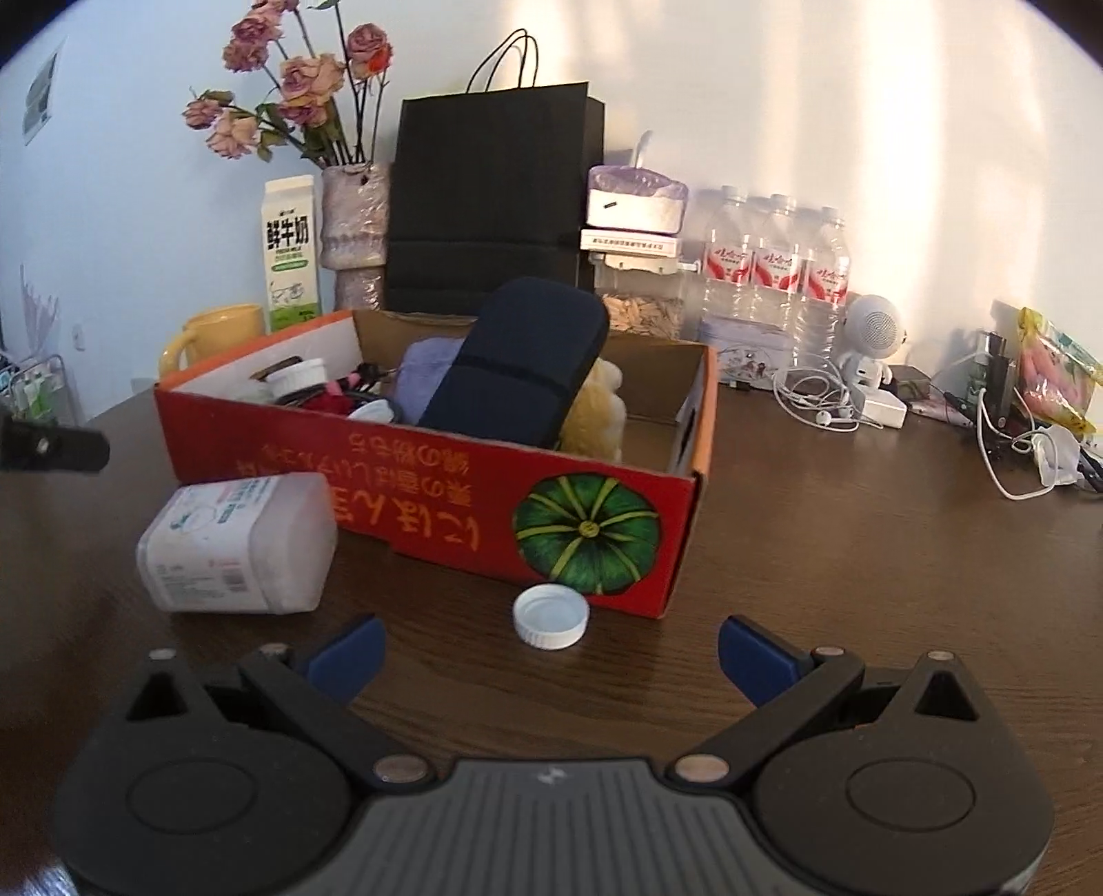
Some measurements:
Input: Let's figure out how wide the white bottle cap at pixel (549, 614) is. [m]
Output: About 0.030m.
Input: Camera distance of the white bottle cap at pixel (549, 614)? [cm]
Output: The white bottle cap at pixel (549, 614) sits about 20.2cm away.
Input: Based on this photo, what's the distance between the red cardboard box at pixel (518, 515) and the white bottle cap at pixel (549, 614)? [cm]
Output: The distance is about 4.2cm.
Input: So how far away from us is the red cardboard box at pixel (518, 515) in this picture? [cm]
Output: Looks like 20.5cm.
